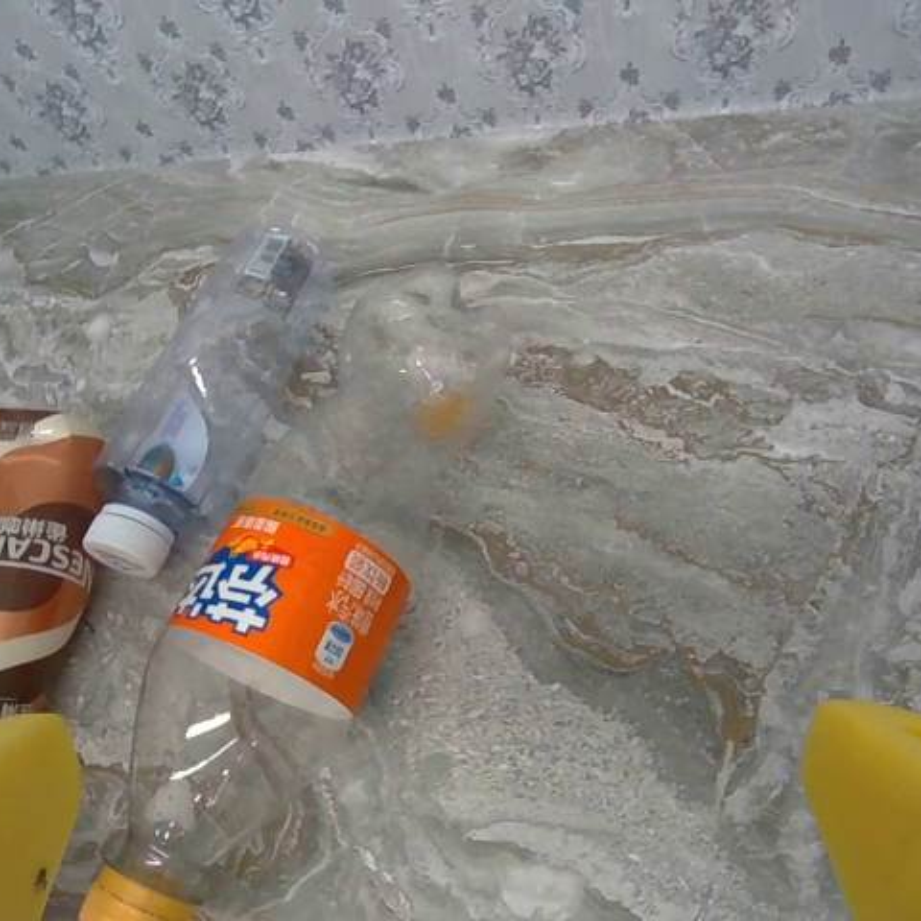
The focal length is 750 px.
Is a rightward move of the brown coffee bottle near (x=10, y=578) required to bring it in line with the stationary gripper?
Yes
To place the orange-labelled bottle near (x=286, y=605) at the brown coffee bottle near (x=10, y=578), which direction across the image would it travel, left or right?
Left
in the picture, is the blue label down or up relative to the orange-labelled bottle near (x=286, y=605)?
Up
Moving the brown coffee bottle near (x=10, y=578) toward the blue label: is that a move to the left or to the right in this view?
Right
